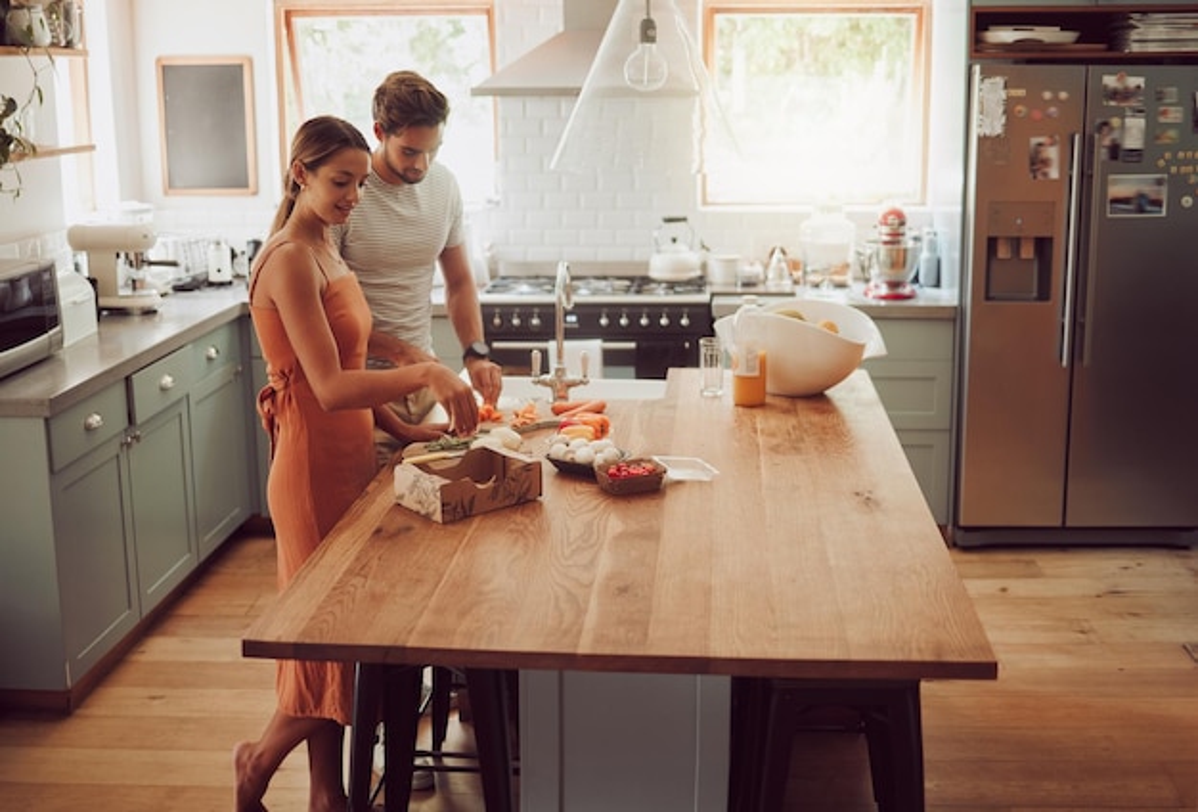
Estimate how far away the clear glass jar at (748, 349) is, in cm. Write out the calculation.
Edges: (749, 303), (748, 407)
Real size ≈ 27.5 cm
Size in pixels = sqrt((749 - 748)^2 + (407 - 303)^2) = 104 px
Focal length ≈ 1540 px
Distance from the camera = focal length * real size / size in pixels = 1540 * 27.5 / 104 = 407.2 cm
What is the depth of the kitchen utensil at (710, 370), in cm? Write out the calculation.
Edges: (709, 337), (713, 397)
Real size ≈ 16.6 cm
Size in pixels = sqrt((713 - 709)^2 + (397 - 337)^2) = 60 px
Distance from the camera = focal length * real size / size in pixels = 1540 * 16.6 / 60 = 426.1 cm
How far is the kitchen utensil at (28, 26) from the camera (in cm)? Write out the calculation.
Edges: (0, 27), (50, 27)
Real size ≈ 15.0 cm
Size in pixels = 50 - 0 = 50 px
Distance from the camera = focal length * real size / size in pixels = 1540 * 15.0 / 50 = 462.0 cm
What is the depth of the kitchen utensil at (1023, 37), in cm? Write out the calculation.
Edges: (979, 36), (1079, 35)
Real size ≈ 36.5 cm
Size in pixels = sqrt((1079 - 979)^2 + (36 - 35)^2) = 100 px
Distance from the camera = focal length * real size / size in pixels = 1540 * 36.5 / 100 = 562.1 cm
